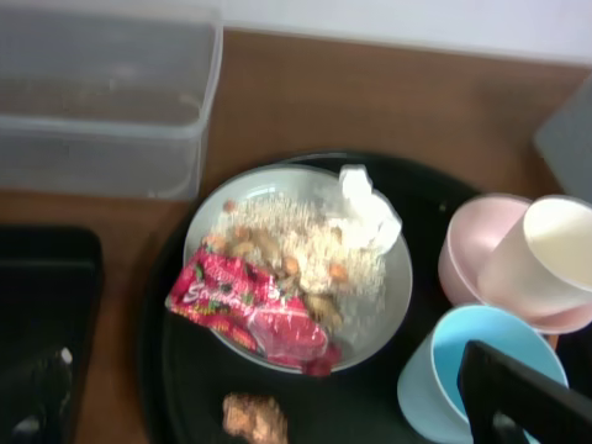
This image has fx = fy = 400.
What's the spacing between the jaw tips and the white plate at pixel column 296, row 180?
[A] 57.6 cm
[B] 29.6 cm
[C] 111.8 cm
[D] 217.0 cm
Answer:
B
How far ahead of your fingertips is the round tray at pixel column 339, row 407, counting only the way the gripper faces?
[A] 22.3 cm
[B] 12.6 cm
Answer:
B
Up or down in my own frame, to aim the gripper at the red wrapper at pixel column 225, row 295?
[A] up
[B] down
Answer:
B
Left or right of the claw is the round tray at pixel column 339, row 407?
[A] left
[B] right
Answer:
B
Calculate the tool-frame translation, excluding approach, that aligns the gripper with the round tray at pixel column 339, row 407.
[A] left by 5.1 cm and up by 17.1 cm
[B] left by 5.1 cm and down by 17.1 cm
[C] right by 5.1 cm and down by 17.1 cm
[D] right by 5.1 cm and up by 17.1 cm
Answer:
C
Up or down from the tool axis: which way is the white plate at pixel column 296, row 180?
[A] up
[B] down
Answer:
B
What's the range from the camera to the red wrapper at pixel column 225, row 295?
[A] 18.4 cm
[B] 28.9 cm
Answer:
B
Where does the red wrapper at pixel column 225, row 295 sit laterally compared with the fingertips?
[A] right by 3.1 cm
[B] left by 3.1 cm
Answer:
B
